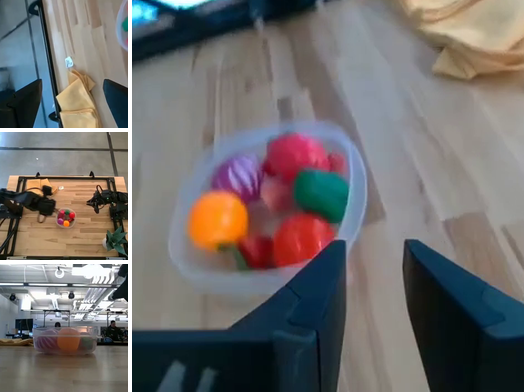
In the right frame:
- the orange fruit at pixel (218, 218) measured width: 5.1 centimetres
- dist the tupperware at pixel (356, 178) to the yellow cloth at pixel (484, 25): 27.8 centimetres
